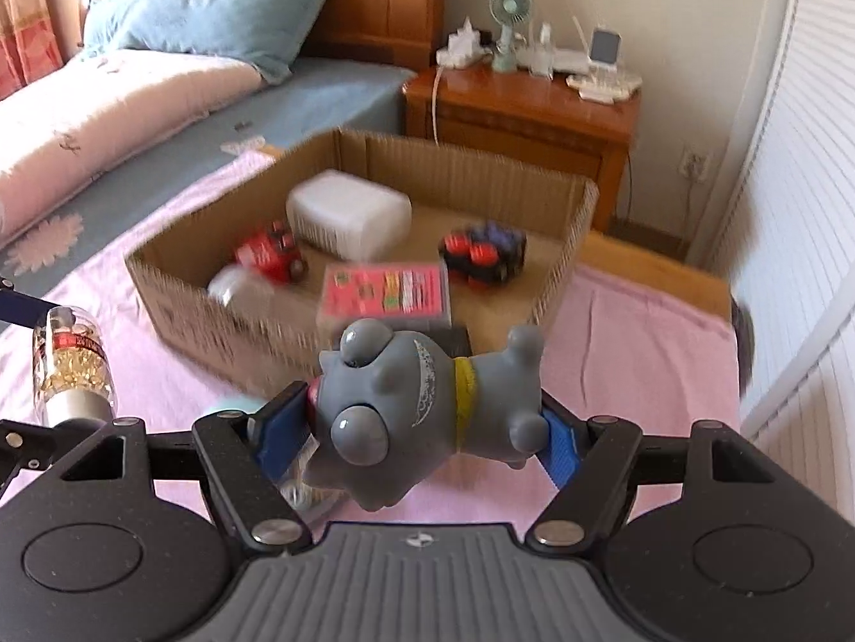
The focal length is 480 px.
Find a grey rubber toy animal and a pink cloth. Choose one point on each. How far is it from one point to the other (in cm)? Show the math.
Grey rubber toy animal: at (397, 405), depth ≈ 11.3 cm
Pink cloth: at (632, 353), depth ≈ 31.9 cm
Offset in the image plane ≈ 16.2 cm
Depth offset = 31.9 − 11.3 = 20.6 cm
Distance = √(offset in the image plane² + depth offset²) = √(16.2² + 20.6²) = 26.2 cm
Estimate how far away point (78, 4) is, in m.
1.624
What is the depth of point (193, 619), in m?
0.036
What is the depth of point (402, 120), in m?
1.012
